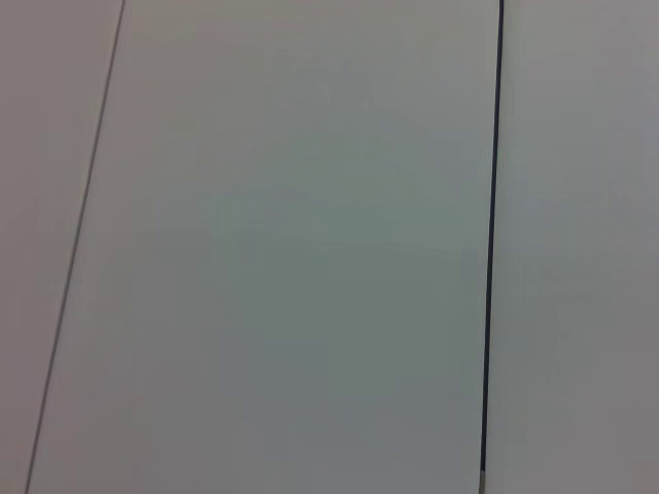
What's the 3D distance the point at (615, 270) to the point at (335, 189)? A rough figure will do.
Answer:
25 cm or so.
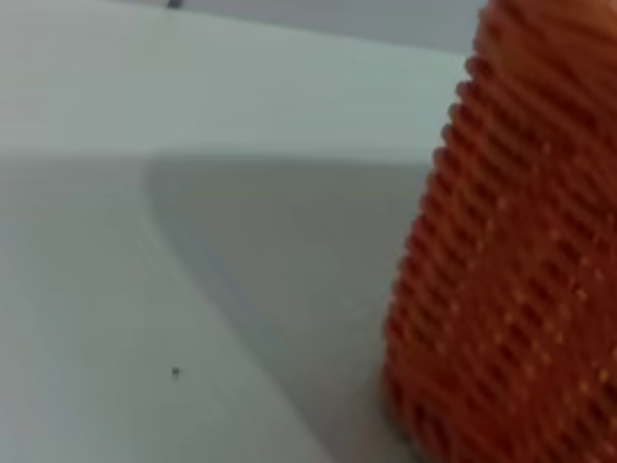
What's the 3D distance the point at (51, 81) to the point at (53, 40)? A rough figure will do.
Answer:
2 cm or so.
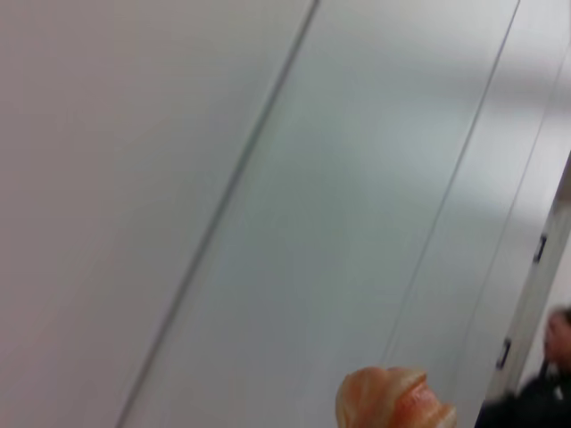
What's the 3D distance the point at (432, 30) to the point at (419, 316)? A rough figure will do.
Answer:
34 cm or so.
